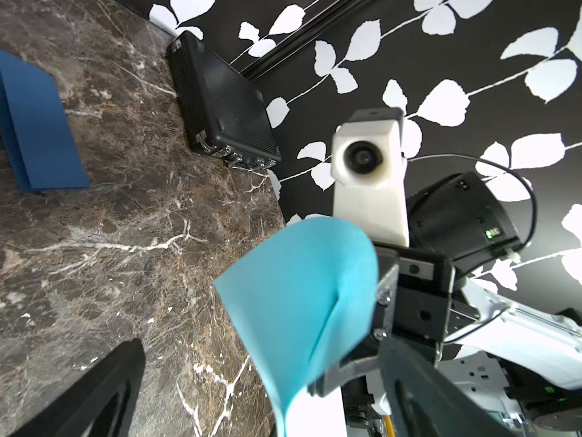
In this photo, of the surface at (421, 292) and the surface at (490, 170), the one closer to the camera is the surface at (421, 292).
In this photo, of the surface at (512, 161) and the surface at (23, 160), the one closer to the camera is the surface at (23, 160).
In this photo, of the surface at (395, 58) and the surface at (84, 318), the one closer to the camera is the surface at (84, 318).
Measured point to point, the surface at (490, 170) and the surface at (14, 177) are 84.5 cm apart.
